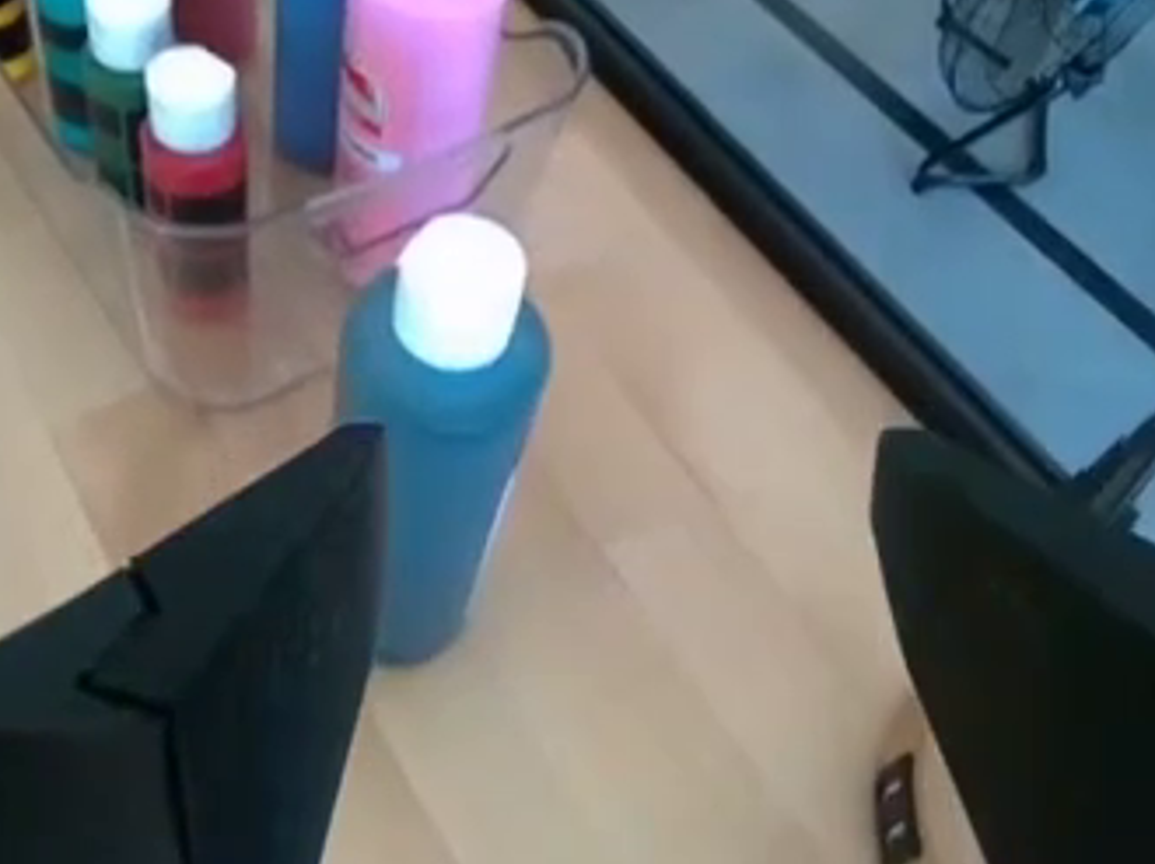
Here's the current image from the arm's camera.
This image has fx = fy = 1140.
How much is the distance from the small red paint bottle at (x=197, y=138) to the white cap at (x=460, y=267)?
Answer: I get 153 mm.
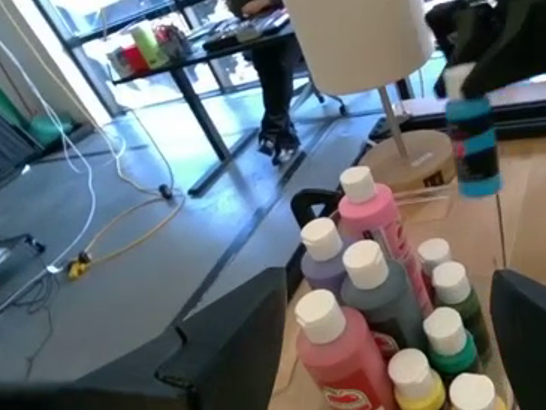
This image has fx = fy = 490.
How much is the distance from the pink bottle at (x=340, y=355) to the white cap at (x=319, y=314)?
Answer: I get 31 mm.
